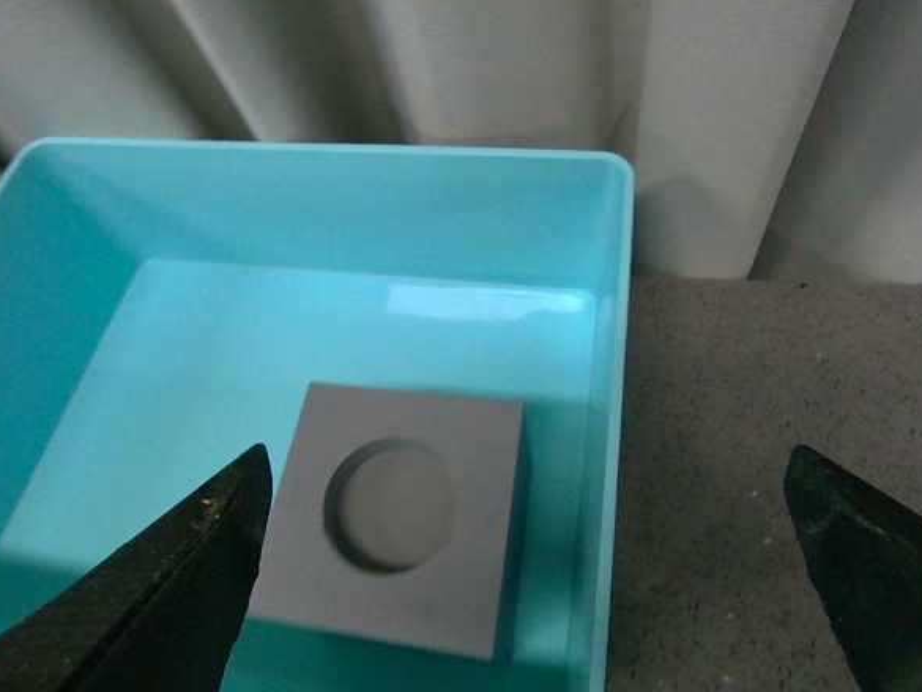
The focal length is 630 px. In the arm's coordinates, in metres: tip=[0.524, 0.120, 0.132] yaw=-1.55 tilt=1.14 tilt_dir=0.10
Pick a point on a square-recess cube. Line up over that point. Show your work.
Square-recess cube: pixel (391, 543)
Going straight down, the gripper lands at: (561, 645)
Error right in the image ≈ -0.057 m
Error up in the image ≈ 0.025 m
Image right, in the arm's axes = (cos(yaw), sin(yaw)) = (cos(-1.55), sin(-1.55)) = (0.021, -1.000)
Image up, in the arm's axes = (-sin(yaw), cos(yaw)) = (1.000, 0.021)
Move = error right × image right + error up × image up = -0.057 × (0.021, -1.000) + 0.025 × (1.000, 0.021) = (0.024, 0.058) m
Target = tip + move = (0.524, 0.120) + (0.024, 0.058) = (0.548, 0.178) m
Length of the move = √(0.024² + 0.058²) = 0.063 m
Lined up before moving (within 0.02 m)? 0.063 ≥ 0.02, so no
